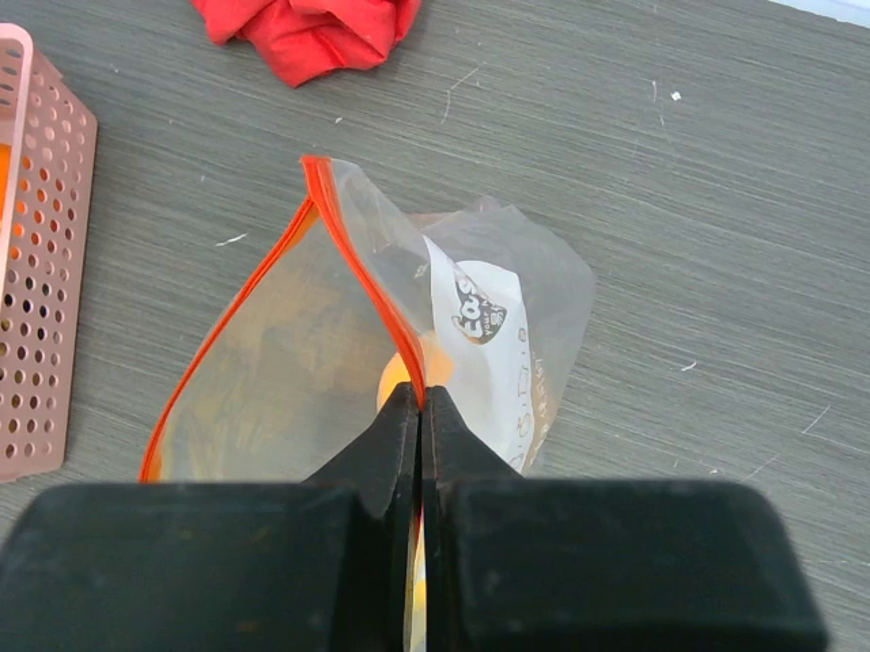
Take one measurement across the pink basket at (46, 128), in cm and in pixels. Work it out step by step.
Actual size ≈ 27.1 cm
Edges: (48, 61), (48, 470)
Size in the image = 470 - 61 = 409 px
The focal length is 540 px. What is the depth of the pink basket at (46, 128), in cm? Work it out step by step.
Depth = focal length * actual size / size in the image = 540 * 27.1 / 409 = 35.8 cm
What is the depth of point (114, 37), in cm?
42.8
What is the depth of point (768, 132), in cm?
40.5
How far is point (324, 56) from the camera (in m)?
0.396
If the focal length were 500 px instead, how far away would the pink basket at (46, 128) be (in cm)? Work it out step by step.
Depth = focal length * actual size / size in the image = 500 * 27.1 / 409 = 33.1 cm
